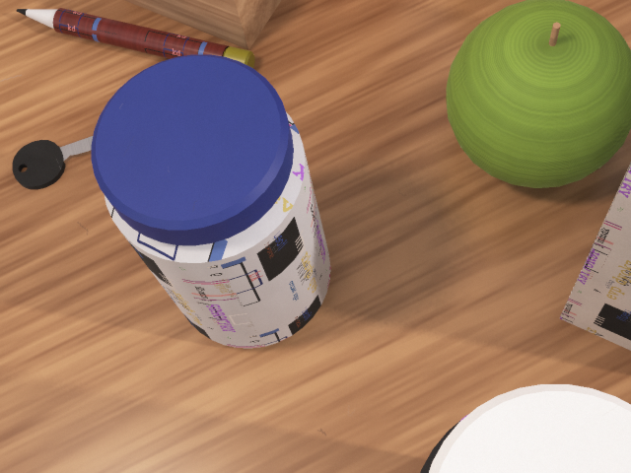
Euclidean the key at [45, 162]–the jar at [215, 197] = 6.6 inches
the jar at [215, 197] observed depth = 9.5 inches
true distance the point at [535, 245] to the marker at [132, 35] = 7.8 inches
